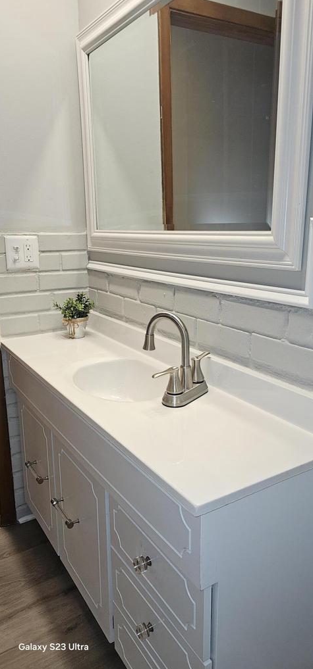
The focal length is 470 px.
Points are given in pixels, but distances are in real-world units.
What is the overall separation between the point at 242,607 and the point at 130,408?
1.44ft

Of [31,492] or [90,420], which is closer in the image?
[90,420]

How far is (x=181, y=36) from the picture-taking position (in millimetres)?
1172

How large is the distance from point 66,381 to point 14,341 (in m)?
0.50

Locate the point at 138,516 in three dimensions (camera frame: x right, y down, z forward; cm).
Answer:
(-3, 35, 90)

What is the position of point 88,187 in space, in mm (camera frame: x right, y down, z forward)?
(-240, -520, 1673)

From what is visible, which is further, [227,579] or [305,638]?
[305,638]

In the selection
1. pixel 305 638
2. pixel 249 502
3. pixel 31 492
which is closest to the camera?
pixel 249 502

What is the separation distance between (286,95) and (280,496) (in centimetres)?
71

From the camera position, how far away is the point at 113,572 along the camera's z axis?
1.13 metres

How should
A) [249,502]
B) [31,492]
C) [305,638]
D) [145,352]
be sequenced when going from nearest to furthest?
1. [249,502]
2. [305,638]
3. [145,352]
4. [31,492]

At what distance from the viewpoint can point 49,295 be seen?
1730mm

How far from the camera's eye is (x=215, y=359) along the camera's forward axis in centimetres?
115

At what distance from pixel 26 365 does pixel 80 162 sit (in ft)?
2.53

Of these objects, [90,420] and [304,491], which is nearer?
[304,491]

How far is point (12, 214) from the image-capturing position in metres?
1.59

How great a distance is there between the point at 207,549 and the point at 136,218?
1.02m

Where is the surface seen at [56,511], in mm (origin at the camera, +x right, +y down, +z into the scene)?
(-307, 546, 1455)

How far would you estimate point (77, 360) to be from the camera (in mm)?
1413

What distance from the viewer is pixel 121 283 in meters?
1.58

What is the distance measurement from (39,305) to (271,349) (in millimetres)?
989

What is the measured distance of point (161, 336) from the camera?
54.2 inches

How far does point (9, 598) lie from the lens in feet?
4.84
